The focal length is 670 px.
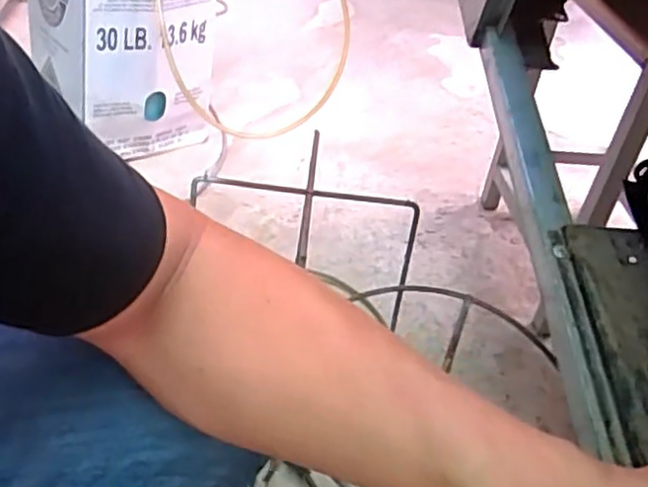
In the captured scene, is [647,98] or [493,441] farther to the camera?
[647,98]

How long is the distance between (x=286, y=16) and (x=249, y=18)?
9.9 centimetres

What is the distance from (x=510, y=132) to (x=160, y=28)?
0.593m

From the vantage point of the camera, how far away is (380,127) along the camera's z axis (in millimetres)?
1321

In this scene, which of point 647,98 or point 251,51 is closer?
point 647,98

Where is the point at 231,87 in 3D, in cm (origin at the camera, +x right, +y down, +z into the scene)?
(-19.9, -33.4, 139.8)

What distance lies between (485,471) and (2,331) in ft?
0.907

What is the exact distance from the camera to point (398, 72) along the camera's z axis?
1509mm

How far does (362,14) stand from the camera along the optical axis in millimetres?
1749

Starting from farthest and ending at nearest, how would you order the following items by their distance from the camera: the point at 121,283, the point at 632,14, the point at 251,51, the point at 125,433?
the point at 251,51 → the point at 632,14 → the point at 125,433 → the point at 121,283

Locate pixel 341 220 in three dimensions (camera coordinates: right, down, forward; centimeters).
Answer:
(2.7, -4.1, 111.5)

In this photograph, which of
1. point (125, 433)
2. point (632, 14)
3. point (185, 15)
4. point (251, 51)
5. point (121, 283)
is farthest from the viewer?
point (251, 51)

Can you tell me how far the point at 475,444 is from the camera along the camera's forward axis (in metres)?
0.317

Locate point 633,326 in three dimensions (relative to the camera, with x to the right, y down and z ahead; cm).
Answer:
(21.6, 5.5, 50.3)

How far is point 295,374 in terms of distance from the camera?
33.6 centimetres

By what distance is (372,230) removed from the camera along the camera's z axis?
109.0 cm

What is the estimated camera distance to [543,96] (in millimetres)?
1600

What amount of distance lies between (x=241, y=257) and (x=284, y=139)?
34.03 inches

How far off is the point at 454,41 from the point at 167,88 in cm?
82.6

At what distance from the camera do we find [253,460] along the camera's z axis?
417mm

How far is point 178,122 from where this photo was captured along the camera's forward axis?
1.149m

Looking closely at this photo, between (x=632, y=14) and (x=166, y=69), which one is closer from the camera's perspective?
(x=632, y=14)

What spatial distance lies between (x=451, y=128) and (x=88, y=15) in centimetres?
72.6
